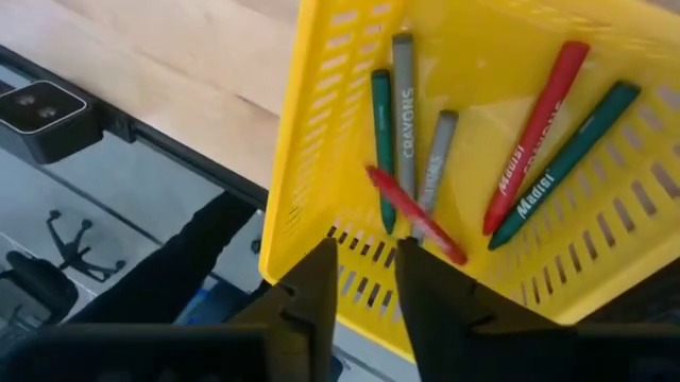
Of the two, the spot at x=599, y=256 and the spot at x=117, y=186, which one is farther back?

spot at x=117, y=186

Estimate depth: the spot at x=128, y=228. Measure in meters.

2.200

The spot at x=500, y=298 or the spot at x=51, y=362: which one is farther away from the camera?

spot at x=500, y=298

distance from camera to the spot at x=647, y=202, in meters?

0.095

